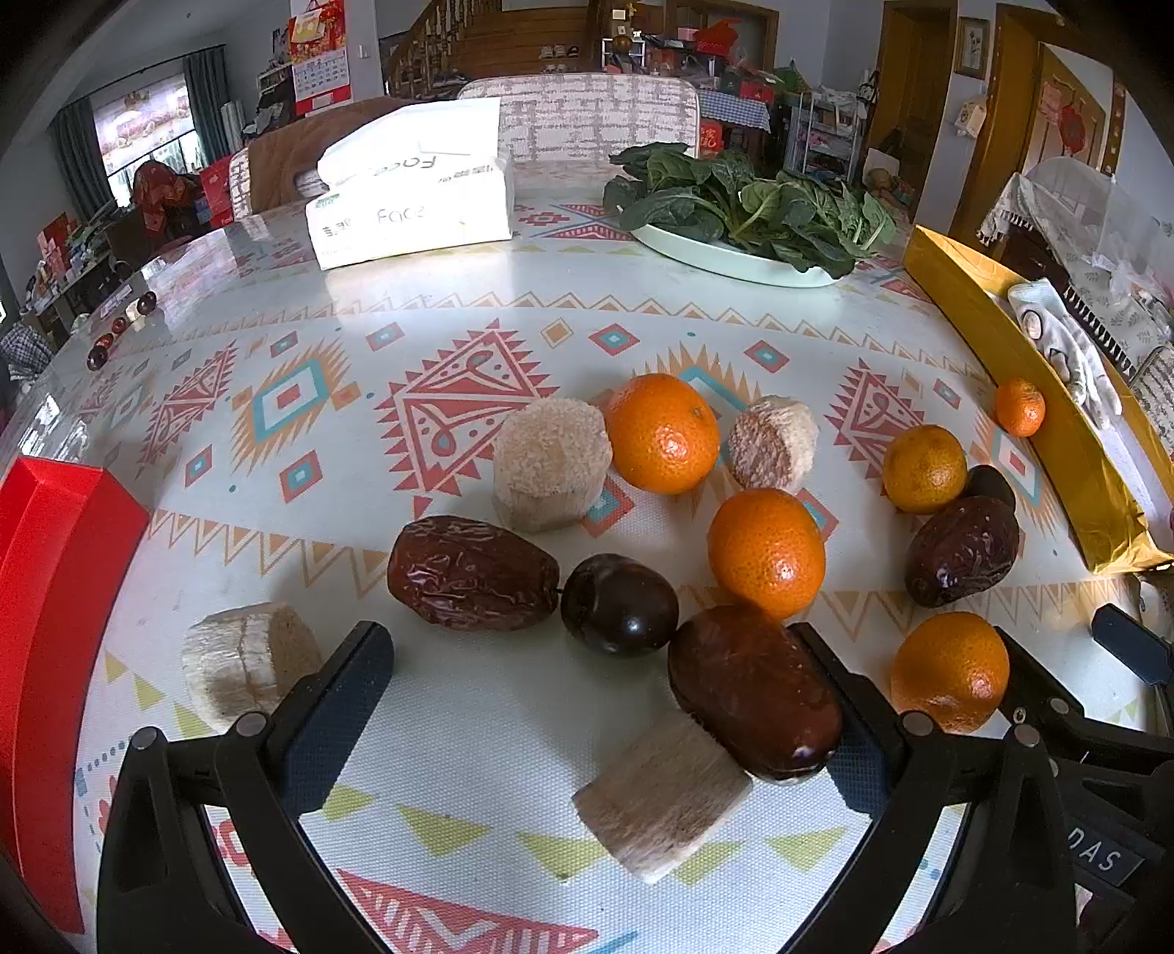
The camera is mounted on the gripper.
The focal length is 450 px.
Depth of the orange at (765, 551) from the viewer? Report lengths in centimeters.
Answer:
9.8
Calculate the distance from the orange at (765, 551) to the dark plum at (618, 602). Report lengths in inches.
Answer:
1.4
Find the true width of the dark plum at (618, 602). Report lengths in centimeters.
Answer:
2.7
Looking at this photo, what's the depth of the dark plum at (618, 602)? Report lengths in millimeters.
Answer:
95
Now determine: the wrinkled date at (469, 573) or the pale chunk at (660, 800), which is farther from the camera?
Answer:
wrinkled date
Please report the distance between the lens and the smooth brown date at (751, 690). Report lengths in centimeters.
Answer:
7.8
